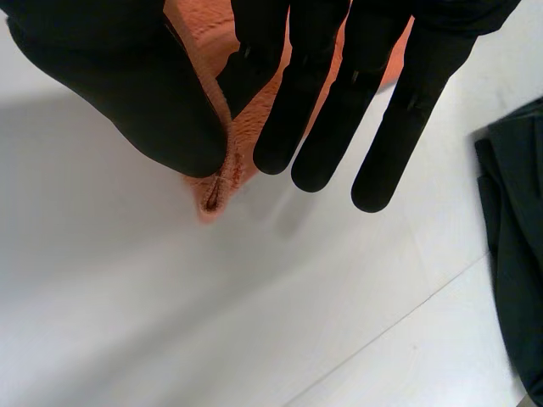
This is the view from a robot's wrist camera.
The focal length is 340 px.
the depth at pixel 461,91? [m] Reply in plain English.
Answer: Roughly 0.268 m.
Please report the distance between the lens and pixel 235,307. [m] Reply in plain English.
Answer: Approximately 0.173 m.
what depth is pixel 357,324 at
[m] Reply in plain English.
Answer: Its depth is about 0.207 m.
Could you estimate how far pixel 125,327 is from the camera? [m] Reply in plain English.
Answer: I'd estimate 0.151 m.
